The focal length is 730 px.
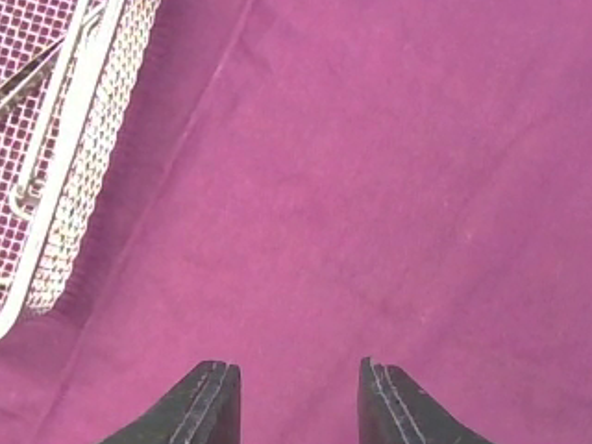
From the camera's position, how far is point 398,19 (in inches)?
13.67

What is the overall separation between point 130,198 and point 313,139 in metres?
0.090

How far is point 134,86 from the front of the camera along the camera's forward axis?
13.70 inches

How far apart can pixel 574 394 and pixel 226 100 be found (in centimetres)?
20.9

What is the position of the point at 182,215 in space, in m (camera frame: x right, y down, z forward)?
(-0.053, -0.003, 0.340)

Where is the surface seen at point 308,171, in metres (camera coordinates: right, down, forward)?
(0.006, -0.023, 0.340)

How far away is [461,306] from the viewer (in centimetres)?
33.1

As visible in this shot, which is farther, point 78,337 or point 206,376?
point 78,337

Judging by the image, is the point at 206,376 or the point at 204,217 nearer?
the point at 206,376

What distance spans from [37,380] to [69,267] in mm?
60

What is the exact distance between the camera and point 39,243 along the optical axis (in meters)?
0.276

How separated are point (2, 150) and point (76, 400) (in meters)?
0.122

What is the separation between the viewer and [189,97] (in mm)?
346

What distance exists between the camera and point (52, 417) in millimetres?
331

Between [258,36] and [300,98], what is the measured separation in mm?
36

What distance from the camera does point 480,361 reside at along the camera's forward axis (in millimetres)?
328

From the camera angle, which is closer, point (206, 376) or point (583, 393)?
point (206, 376)

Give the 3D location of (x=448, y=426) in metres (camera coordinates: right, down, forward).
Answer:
(0.022, 0.029, 0.101)

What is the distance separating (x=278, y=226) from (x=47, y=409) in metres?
0.137

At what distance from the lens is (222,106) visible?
34.5 centimetres

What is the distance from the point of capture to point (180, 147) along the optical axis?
34.4 centimetres
